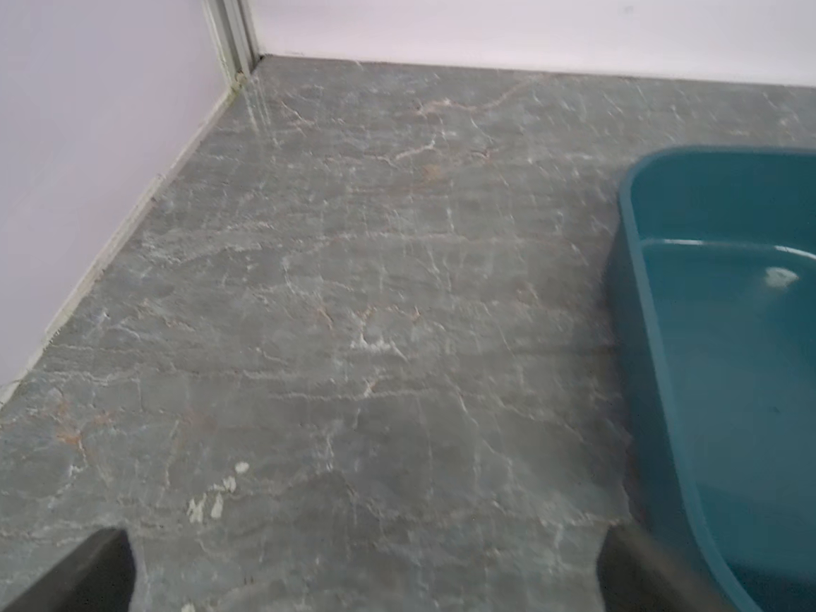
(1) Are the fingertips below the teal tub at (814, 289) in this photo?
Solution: Yes.
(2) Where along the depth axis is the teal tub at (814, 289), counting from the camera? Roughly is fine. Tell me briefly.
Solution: Close to 281 mm.
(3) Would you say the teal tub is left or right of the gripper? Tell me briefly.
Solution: Right.
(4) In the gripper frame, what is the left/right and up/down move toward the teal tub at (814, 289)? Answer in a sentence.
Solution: You'd move 275 mm right and 39 mm down.
